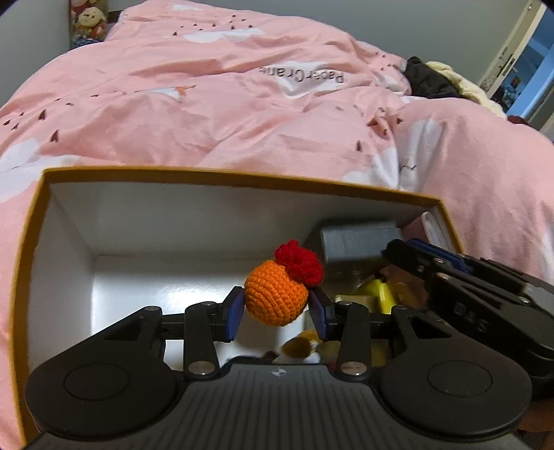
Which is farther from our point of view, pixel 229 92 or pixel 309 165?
pixel 229 92

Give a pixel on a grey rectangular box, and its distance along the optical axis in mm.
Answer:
(360, 237), 196 mm

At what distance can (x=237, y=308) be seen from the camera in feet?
0.395

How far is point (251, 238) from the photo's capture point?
7.84 inches

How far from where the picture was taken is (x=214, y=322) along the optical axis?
0.320ft

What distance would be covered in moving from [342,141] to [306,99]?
0.621 feet

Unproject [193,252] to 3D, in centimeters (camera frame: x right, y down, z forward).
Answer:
(-7.1, 1.8, 20.8)

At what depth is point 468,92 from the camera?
0.600 meters

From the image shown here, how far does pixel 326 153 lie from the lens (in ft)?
0.874

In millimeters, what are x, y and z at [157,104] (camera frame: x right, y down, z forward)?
(-129, -135, 231)

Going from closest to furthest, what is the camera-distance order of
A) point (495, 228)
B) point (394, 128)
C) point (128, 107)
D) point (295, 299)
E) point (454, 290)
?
point (454, 290)
point (295, 299)
point (495, 228)
point (128, 107)
point (394, 128)

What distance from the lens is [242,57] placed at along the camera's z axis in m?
0.402

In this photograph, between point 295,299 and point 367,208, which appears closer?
point 295,299

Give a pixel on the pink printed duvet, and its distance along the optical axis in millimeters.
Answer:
(242, 103), 301 millimeters

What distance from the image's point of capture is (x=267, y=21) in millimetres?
472

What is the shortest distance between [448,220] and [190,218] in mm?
205

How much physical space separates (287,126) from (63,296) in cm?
26.5

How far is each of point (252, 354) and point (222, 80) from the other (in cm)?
39.0

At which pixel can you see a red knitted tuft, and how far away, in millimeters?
[301, 264], 143 millimeters

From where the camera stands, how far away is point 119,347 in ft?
0.200
